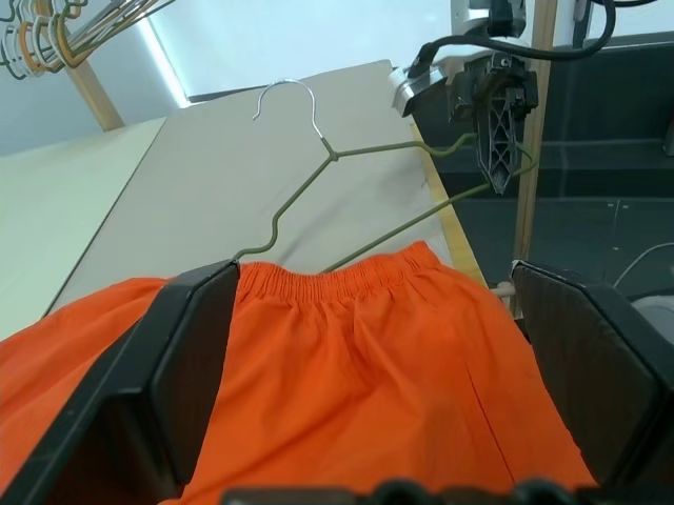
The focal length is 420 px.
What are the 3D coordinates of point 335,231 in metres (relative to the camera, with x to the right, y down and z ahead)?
(-0.001, -0.018, 0.373)

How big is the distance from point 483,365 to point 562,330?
0.161m

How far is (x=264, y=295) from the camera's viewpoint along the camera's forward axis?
1.005ft

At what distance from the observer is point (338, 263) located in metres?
0.339

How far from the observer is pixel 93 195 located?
55.0 cm

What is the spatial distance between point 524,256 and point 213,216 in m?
0.721

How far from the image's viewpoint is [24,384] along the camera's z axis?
0.958 feet

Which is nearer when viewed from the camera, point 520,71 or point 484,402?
point 484,402

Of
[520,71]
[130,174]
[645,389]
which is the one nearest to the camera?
[645,389]

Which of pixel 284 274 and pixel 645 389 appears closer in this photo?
pixel 645 389

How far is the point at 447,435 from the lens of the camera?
0.683 ft

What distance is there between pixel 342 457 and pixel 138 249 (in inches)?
12.40

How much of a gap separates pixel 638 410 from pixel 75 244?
20.54 inches

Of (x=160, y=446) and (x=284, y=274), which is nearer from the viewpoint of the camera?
(x=160, y=446)

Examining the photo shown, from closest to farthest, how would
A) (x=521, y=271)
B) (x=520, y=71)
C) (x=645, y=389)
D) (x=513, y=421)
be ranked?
(x=645, y=389) → (x=521, y=271) → (x=513, y=421) → (x=520, y=71)

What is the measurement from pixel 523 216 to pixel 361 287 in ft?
2.188

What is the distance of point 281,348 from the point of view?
0.880 feet

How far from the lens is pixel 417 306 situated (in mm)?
273

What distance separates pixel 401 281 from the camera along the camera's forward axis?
0.960ft

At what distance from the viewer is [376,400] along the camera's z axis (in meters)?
0.230

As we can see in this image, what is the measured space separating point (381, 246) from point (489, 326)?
0.121 metres

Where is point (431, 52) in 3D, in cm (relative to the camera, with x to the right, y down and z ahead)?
(7.3, -15.4, 32.0)

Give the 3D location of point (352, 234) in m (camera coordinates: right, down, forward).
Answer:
(0.014, -0.016, 0.365)
